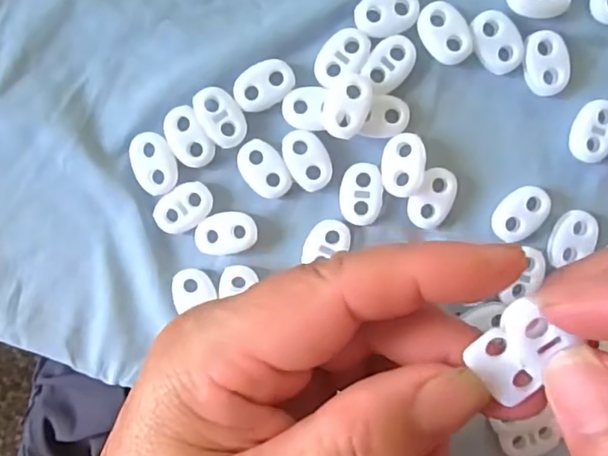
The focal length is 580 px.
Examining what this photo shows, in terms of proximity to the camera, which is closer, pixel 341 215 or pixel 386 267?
pixel 386 267

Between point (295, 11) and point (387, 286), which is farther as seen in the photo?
point (295, 11)

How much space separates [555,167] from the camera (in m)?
0.213

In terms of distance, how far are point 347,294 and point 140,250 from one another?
11.2cm

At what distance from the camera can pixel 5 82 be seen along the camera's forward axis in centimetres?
20.4

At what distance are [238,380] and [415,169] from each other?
10.8 cm

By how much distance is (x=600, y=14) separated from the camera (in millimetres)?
203

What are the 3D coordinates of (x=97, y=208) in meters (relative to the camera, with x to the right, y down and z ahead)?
(-0.076, -0.007, 0.212)

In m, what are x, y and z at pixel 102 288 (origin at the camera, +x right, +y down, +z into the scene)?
(-0.075, 0.023, 0.215)

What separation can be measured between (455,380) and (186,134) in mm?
125

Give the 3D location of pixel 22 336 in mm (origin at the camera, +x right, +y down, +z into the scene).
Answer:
(-106, 41, 216)

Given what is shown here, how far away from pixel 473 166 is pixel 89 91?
0.466ft

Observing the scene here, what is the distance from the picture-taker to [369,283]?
0.407ft

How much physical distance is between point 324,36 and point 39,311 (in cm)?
14.6

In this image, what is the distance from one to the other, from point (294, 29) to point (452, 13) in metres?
0.055

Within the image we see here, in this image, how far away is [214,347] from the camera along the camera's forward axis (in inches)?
5.02

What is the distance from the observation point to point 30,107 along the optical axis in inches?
8.06

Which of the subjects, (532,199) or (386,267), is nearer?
(386,267)

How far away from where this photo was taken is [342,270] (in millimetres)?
127

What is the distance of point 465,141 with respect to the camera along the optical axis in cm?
21.0

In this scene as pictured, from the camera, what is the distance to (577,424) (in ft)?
0.396
